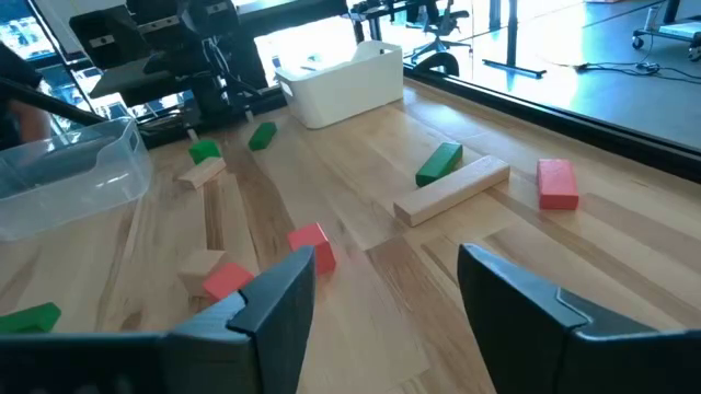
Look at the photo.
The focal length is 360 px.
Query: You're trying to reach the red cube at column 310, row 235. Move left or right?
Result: left
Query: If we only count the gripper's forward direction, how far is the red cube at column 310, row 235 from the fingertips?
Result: roughly 168 millimetres
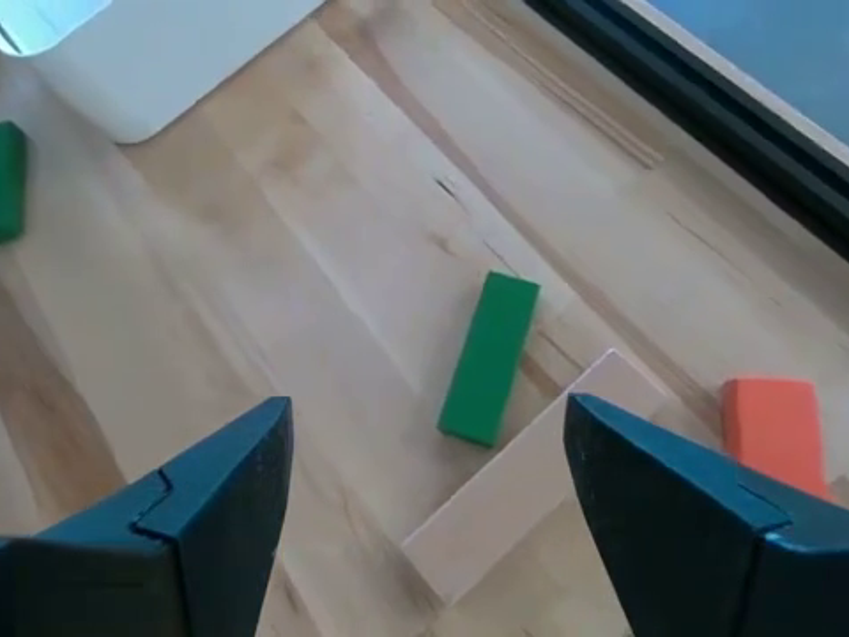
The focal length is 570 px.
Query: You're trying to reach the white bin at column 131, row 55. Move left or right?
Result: left
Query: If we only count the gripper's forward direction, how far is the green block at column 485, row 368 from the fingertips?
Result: roughly 128 millimetres
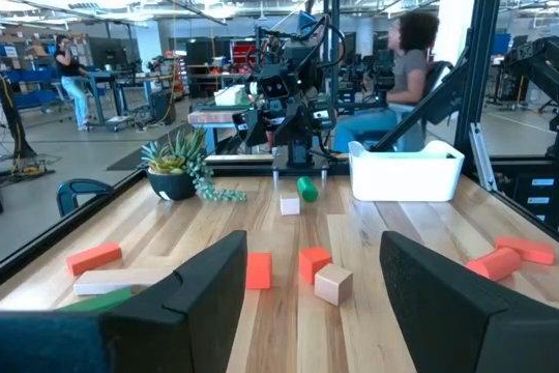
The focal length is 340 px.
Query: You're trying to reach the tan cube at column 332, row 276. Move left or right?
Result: right
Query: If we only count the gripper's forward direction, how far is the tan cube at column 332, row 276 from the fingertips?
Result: roughly 213 millimetres
